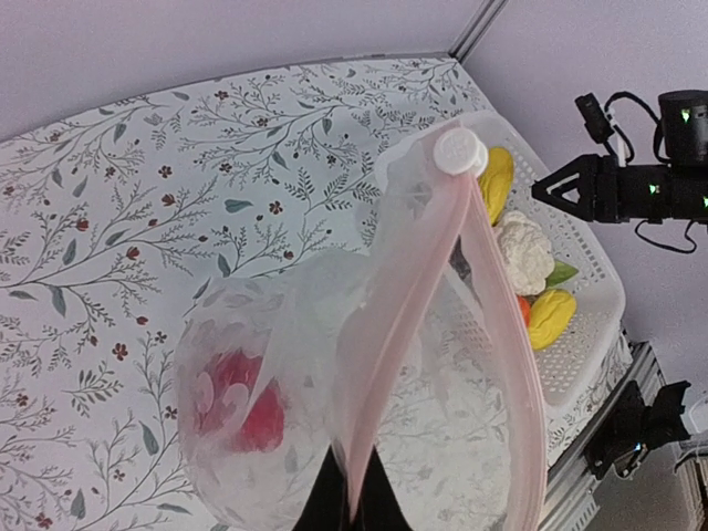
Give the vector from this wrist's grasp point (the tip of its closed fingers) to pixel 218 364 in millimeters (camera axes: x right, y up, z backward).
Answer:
(-85, -15, -133)

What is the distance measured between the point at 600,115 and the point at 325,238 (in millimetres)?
342

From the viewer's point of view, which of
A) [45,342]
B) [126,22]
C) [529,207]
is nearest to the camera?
[45,342]

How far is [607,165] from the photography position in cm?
30.0

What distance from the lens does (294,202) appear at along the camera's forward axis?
44.4 cm

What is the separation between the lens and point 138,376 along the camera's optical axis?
1.046 feet

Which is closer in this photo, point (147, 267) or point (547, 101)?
point (147, 267)

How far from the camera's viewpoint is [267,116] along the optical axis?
0.479 meters

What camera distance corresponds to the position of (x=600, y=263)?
0.458 meters

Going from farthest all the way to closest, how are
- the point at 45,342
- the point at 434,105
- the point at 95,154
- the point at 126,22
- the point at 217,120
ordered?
the point at 434,105, the point at 217,120, the point at 95,154, the point at 126,22, the point at 45,342

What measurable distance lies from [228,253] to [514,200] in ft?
1.316

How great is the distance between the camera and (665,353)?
0.567 m

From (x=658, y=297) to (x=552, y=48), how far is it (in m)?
0.509

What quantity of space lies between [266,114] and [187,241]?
212 mm

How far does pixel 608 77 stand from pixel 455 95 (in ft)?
0.950

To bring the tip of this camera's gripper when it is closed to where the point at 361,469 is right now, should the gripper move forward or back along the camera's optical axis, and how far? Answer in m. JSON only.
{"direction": "back", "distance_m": 0.020}

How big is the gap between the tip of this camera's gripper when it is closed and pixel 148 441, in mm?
307

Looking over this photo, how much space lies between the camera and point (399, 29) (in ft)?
1.924

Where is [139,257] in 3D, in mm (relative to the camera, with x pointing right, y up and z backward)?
(-224, 4, -360)

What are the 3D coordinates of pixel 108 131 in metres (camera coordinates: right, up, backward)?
(-0.309, 0.166, -0.396)

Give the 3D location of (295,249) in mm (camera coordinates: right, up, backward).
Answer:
(-61, 13, -423)

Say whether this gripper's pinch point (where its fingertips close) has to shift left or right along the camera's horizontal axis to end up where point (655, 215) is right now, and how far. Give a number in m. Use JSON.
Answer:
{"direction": "right", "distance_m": 0.304}

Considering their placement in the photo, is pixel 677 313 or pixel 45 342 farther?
pixel 677 313

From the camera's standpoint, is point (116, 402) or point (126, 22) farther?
point (126, 22)

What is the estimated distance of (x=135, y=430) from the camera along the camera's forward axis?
0.977 ft

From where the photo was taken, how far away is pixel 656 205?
11.11 inches

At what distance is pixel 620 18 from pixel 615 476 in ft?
2.501
